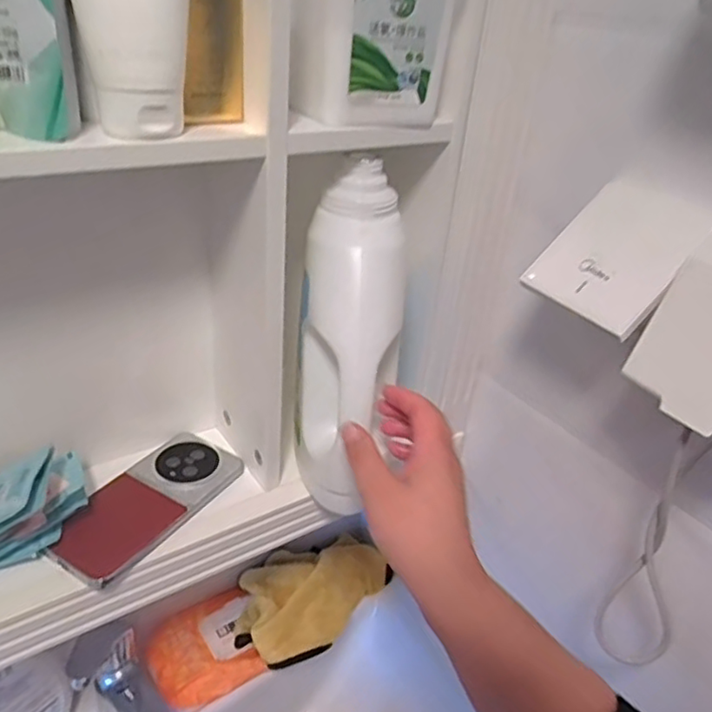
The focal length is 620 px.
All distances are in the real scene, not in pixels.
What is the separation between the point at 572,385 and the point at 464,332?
4.38 inches

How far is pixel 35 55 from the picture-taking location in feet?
1.053

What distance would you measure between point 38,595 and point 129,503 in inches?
3.95

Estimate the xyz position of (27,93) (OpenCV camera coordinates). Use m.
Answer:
(-0.175, -0.140, 0.329)

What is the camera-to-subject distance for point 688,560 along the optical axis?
473mm

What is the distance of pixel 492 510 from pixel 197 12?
52.5cm

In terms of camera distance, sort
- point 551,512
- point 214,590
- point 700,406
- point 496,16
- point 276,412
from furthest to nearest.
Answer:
point 214,590 > point 551,512 > point 276,412 > point 496,16 > point 700,406

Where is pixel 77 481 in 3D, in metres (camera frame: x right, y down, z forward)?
(-0.219, 0.099, 0.488)

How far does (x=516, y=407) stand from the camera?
1.936ft

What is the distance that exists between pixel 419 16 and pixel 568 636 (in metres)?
0.565

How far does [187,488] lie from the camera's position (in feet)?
1.752

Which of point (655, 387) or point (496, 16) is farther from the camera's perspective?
point (496, 16)

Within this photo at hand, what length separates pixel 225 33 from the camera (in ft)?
1.280

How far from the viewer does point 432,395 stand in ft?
1.984

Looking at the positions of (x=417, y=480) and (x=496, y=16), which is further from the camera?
(x=496, y=16)

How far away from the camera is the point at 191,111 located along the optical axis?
40.2cm

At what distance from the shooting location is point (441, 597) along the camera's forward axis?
377 millimetres

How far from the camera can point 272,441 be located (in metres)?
0.535

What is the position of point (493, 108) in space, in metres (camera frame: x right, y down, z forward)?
(0.107, -0.191, 0.480)

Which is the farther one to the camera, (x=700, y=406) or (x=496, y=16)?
(x=496, y=16)

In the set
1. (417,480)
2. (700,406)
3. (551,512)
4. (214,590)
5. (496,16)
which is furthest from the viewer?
(214,590)

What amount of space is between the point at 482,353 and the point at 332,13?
1.060 ft

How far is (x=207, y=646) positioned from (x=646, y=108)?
2.337ft
